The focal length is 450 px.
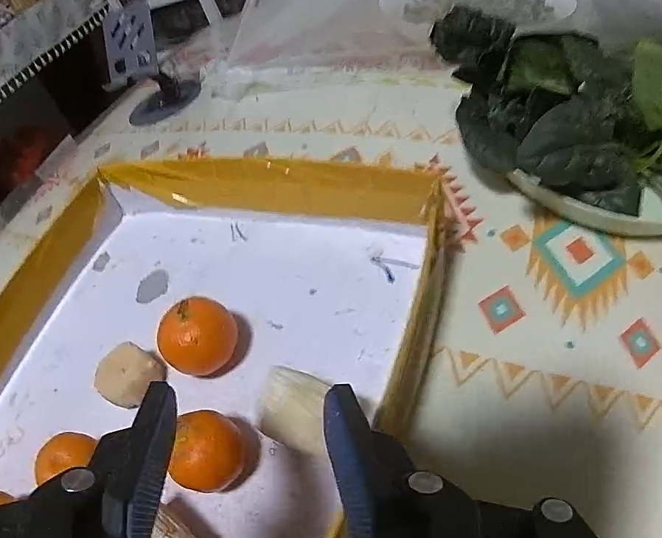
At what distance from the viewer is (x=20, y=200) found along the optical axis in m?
0.381

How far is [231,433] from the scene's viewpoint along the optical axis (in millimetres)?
159

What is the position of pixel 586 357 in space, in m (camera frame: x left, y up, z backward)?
(-0.112, -0.037, -0.172)

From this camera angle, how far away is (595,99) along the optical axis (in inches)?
7.17

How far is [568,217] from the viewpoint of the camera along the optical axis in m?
0.212

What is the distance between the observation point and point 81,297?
0.844 feet

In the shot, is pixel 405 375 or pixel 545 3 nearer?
pixel 405 375

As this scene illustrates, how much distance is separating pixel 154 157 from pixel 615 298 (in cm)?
34.7

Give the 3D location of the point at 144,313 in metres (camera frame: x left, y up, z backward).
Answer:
(0.103, -0.025, -0.236)

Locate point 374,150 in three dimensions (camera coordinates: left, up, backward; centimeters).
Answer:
(-2.9, 7.6, -28.7)

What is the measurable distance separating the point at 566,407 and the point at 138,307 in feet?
0.736

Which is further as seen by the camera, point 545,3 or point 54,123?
point 54,123

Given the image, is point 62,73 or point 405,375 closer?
point 405,375

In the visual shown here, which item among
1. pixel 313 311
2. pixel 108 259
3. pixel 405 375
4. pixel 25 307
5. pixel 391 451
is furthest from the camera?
pixel 108 259

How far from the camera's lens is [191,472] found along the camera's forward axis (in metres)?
0.150

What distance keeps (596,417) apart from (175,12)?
4.796 feet

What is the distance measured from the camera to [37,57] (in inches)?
40.32

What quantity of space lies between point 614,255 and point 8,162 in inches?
60.69

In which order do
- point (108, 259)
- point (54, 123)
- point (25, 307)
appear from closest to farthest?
point (25, 307), point (108, 259), point (54, 123)

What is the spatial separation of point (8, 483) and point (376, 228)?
24.2 cm

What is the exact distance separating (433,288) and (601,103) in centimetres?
12.6

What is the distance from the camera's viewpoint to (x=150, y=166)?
0.860ft

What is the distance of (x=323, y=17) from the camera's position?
0.356 m
